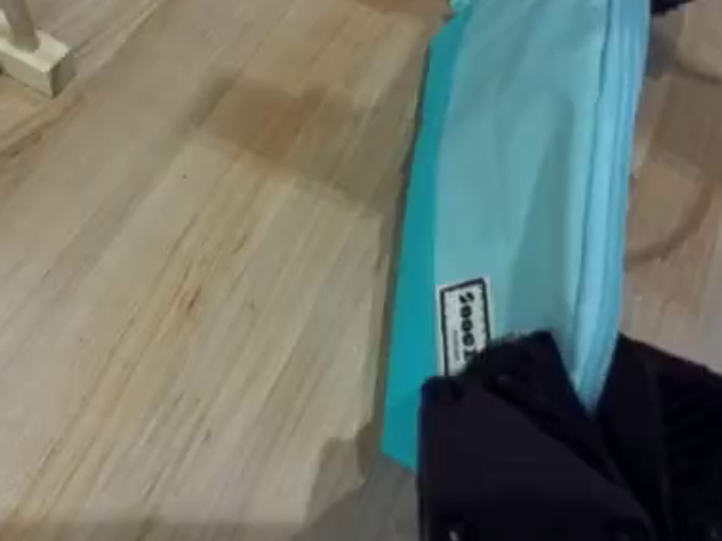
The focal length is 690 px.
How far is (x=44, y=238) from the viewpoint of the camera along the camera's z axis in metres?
0.255

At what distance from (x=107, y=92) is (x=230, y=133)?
0.050 metres

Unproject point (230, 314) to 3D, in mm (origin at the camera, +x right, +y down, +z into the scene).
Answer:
(-47, 16, 257)

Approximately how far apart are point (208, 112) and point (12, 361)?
12.2 centimetres

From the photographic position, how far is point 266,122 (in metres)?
0.296

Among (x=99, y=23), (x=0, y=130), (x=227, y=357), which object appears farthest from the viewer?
(x=99, y=23)

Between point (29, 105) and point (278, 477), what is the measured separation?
17.1 centimetres

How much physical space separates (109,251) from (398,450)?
126mm

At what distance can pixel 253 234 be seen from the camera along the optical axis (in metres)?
0.272

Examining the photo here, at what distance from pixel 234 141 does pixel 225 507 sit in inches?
5.68

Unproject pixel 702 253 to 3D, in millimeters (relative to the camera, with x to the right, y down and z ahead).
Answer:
(160, -8, 315)

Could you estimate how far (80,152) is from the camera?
273 mm

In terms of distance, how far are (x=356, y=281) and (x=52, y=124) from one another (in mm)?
130

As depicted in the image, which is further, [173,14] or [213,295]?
[173,14]

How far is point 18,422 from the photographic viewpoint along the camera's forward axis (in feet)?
0.746

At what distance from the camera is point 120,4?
306mm

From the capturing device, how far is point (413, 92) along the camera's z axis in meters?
0.319

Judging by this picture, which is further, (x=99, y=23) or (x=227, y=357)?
(x=99, y=23)

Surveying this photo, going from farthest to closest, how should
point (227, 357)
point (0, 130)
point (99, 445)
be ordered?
point (0, 130)
point (227, 357)
point (99, 445)

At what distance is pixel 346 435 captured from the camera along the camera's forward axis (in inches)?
9.66

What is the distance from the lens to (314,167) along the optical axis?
0.955ft

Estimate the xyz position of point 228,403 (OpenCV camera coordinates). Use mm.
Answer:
(-46, 46, 243)

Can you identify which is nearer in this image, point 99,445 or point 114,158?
point 99,445
